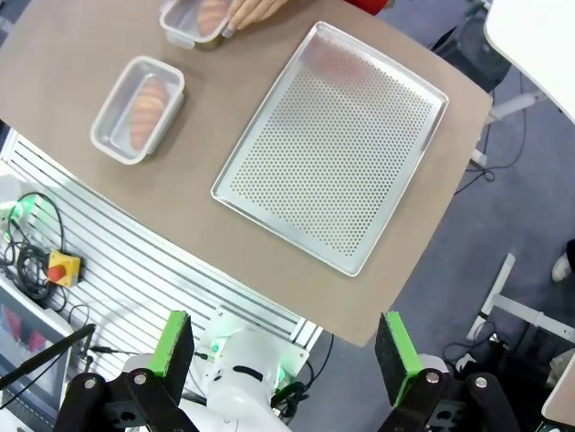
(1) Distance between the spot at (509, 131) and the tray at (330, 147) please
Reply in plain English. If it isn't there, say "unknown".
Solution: The vector from the spot at (509, 131) to the tray at (330, 147) has a length of 146.0 cm.
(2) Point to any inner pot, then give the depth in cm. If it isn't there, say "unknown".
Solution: unknown
